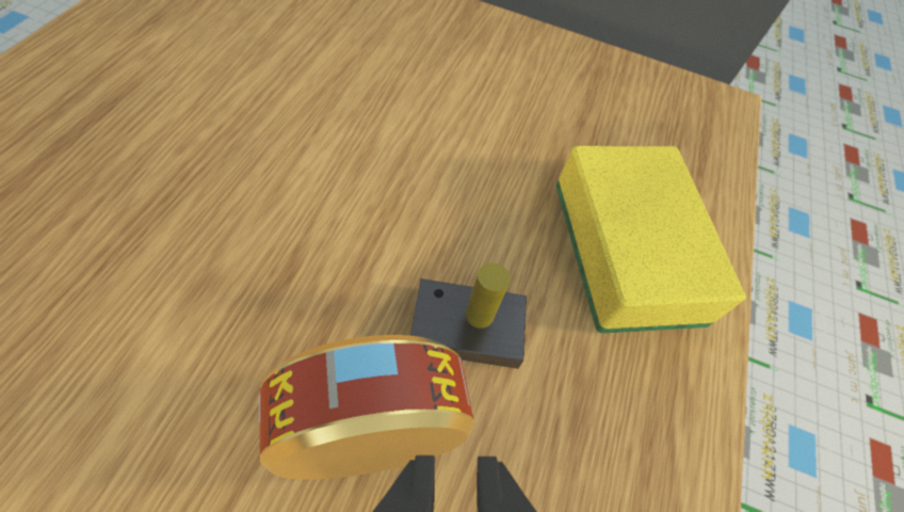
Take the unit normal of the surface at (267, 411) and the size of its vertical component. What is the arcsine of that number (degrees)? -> 28
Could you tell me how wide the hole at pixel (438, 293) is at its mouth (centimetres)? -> 0.6
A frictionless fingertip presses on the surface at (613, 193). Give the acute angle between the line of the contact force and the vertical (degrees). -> 0
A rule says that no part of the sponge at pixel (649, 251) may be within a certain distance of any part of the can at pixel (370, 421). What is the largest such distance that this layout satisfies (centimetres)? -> 9.4
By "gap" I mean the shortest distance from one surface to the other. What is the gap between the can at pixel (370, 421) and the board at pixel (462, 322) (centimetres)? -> 2.1
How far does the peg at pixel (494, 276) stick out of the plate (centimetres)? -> 4.1
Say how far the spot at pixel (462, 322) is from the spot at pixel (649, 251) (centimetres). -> 11.1
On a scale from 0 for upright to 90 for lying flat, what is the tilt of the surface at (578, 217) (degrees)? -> 0
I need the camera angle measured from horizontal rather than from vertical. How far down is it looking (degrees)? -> 57
